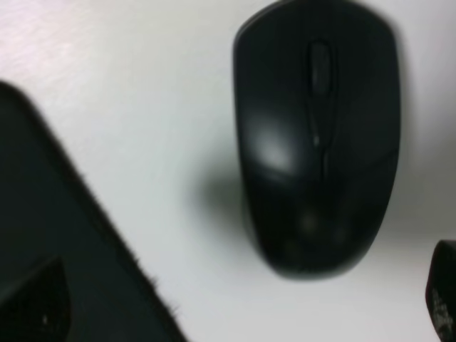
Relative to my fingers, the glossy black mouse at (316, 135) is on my right.
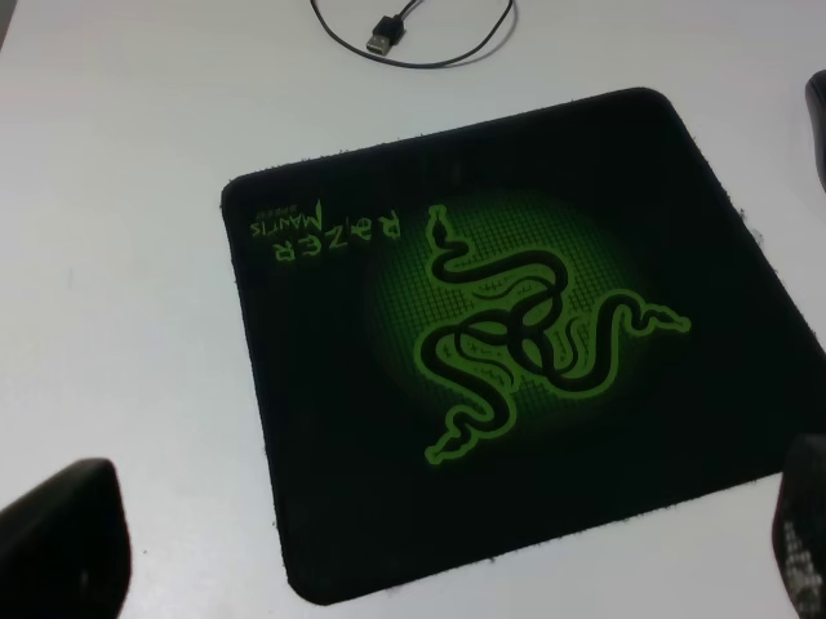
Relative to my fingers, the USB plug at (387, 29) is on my left.
